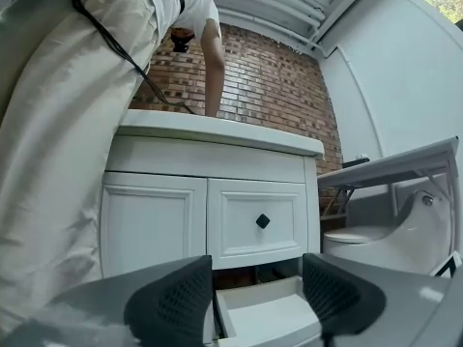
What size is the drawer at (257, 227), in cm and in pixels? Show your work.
Real size ≈ 21.4 cm
Edges: (257, 182), (257, 264)
Size in pixels = 264 - 182 = 82 px
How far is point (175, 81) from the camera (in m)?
0.82
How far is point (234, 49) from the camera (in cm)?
103.8
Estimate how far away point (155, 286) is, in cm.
4.5
